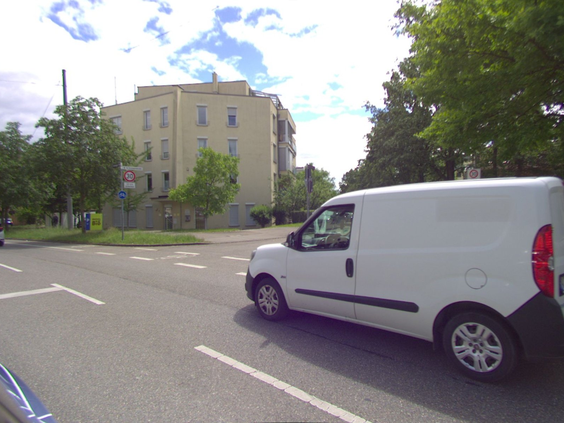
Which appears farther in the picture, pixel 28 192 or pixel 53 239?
pixel 28 192

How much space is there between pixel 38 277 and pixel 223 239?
9.76 m

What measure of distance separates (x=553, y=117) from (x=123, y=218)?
35300 millimetres

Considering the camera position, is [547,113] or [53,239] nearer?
[547,113]

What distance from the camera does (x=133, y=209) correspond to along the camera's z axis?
2964 centimetres

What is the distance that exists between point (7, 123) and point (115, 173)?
17033mm

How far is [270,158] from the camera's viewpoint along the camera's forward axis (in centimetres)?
3390

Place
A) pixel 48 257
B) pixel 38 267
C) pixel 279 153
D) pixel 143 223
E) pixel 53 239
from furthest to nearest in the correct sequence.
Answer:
pixel 279 153, pixel 143 223, pixel 53 239, pixel 48 257, pixel 38 267

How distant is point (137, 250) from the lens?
1537 centimetres

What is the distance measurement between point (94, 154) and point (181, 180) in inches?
417

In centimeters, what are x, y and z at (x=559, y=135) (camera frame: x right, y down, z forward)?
(813, -216, 1001)

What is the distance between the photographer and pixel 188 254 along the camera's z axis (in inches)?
522

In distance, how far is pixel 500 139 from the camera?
25.6ft

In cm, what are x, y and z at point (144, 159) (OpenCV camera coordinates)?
(-1115, -409, 2894)

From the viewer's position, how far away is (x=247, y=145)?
33112mm

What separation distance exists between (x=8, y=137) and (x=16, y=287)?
1126 inches

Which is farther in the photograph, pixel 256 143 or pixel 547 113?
pixel 256 143

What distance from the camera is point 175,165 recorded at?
30.6 metres

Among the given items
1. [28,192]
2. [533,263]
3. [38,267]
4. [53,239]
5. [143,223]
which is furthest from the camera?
[143,223]

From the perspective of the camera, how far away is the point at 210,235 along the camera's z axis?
20.8 m

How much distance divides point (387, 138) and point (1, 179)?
36.1 m

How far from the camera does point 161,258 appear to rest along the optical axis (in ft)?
40.9

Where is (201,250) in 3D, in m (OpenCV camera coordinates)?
(-3.36, 1.58, 14.87)
